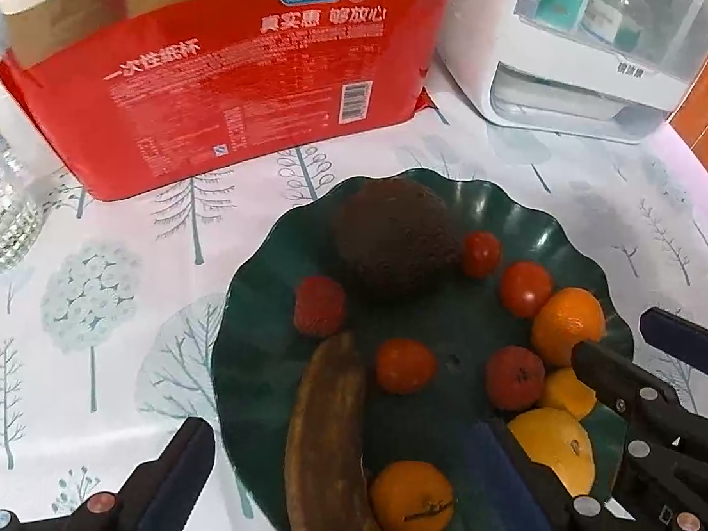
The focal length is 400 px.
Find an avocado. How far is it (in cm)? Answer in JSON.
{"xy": [394, 236], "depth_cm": 18.6}
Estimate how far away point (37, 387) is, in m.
0.203
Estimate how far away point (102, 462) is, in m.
0.189
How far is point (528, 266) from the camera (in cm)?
21.1
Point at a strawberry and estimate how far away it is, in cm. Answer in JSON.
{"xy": [320, 307], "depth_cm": 19.5}
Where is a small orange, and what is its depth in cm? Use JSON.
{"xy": [411, 502], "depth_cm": 15.4}
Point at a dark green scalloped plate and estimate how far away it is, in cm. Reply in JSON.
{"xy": [547, 227], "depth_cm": 22.9}
